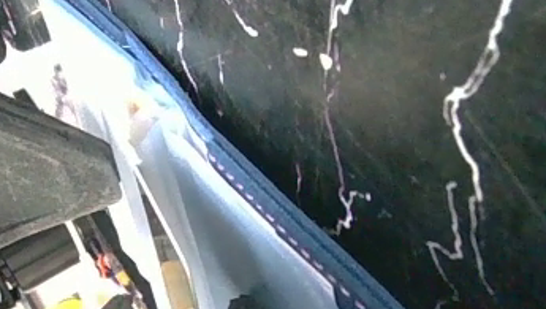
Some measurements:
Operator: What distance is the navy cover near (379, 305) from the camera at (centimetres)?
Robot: 9.6 centimeters
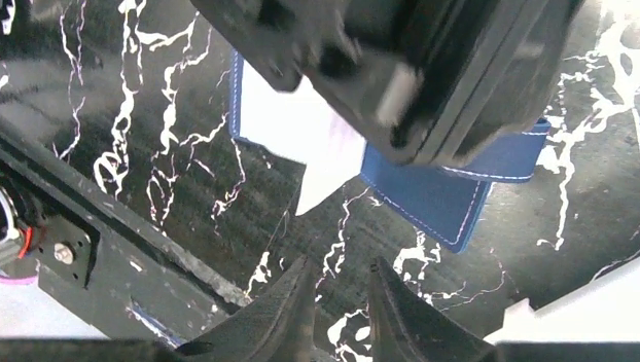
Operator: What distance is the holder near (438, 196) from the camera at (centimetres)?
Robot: 18.9 centimeters
